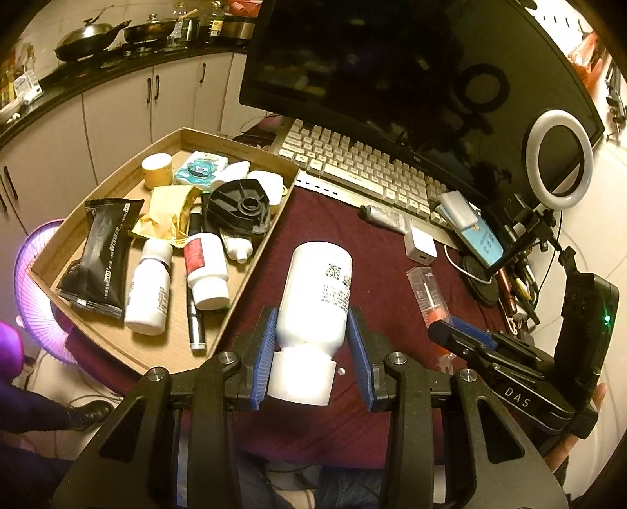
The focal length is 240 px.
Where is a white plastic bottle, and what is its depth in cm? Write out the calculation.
Position in the image: (316, 290)
Edge pixels: (278, 316), (345, 328)
Size in the image = √((345 − 278)² + (328 − 316)²) = 68 px
Actual size ≈ 3.1 cm
Depth = focal length × actual size ÷ size in the image = 240 × 3.1 ÷ 68 = 10.9 cm
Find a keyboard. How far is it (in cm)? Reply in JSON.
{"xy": [361, 172], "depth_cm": 37.8}
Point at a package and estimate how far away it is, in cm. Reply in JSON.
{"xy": [427, 290], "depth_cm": 19.2}
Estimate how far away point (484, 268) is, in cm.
36.3
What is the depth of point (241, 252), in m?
0.220
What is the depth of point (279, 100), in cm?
36.8
